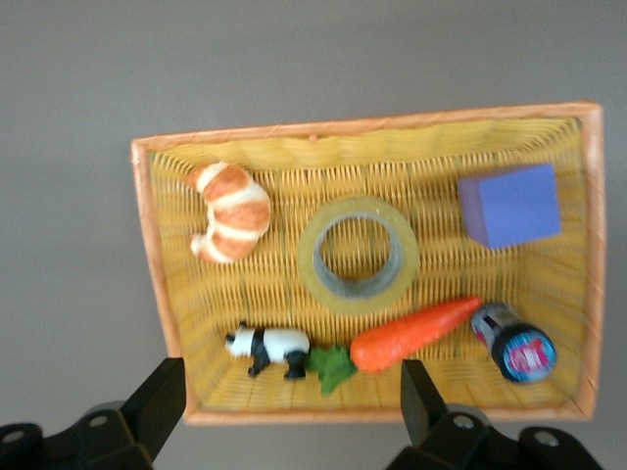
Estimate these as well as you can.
Given the gripper's current pointing direction, how far ahead of the fingertips is the blue block?
15.8 cm.
How far sideways must you move the gripper to be aligned with the basket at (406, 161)?
9.8 cm right.
What distance is the tape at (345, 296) from the robot's fingertips?
20.1 cm.
Distance from the jaw tips to the croissant along the approach axis?
19.0 cm.
how far is the croissant off the gripper centerline, left or right?
6.1 cm left.
Compute the lateral displacement of the blue block from the center of the fingertips.
17.2 cm right.
Looking down the gripper's axis, how far ahead of the tips is the basket?
22.1 cm.
